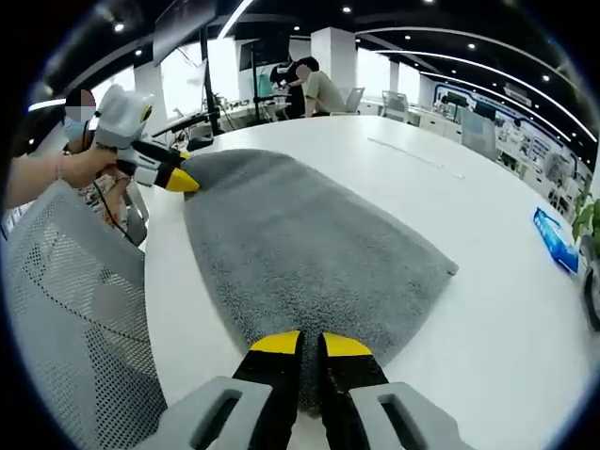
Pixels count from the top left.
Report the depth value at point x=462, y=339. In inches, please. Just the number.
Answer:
3.8
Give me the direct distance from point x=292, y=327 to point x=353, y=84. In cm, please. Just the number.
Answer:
458.6
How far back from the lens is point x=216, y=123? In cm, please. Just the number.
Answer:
80.5
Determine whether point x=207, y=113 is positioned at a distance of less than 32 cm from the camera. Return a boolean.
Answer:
false
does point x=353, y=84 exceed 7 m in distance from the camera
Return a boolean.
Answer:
false
